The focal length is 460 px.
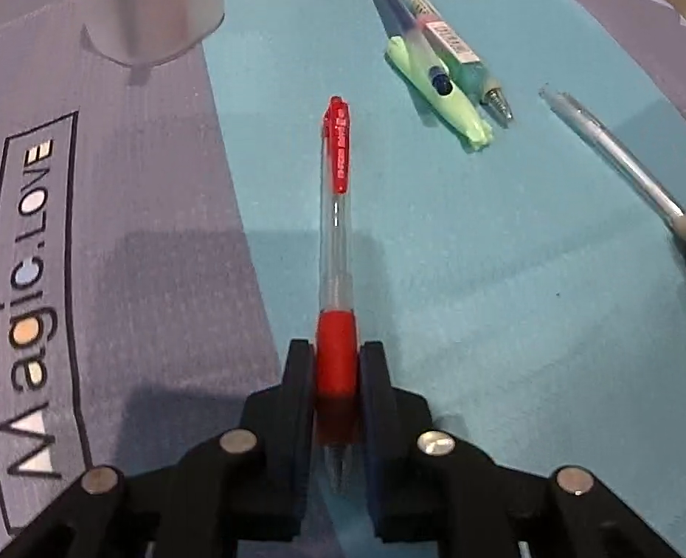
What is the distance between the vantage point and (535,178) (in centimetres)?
16.7

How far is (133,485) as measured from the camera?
7.1 centimetres

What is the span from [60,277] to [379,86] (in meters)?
0.149

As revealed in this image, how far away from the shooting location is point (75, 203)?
0.482ft

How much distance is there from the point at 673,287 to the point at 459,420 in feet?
0.363

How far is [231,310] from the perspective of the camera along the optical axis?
0.135m

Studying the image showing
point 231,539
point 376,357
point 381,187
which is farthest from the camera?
point 381,187

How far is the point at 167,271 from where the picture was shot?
139mm

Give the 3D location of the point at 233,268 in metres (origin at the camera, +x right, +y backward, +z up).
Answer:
(-0.035, -0.141, 0.003)

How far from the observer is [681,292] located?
150mm

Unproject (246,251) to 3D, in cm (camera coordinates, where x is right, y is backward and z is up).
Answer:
(-3.1, -14.4, 0.9)

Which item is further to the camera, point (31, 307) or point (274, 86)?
point (274, 86)

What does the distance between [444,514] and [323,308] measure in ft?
0.258

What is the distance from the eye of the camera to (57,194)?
148 mm

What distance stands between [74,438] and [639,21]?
41.5 cm

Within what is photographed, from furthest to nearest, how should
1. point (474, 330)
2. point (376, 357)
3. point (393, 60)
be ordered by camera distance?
point (393, 60), point (474, 330), point (376, 357)

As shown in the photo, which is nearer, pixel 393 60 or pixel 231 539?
pixel 231 539

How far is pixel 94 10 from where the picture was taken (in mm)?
154

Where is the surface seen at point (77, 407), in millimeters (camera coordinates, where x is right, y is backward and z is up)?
(-80, -116, -41)

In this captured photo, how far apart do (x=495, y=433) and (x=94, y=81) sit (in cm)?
21.9

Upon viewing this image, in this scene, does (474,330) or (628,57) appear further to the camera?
(628,57)

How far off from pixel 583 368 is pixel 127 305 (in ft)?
0.492

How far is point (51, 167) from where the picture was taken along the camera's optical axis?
0.503ft
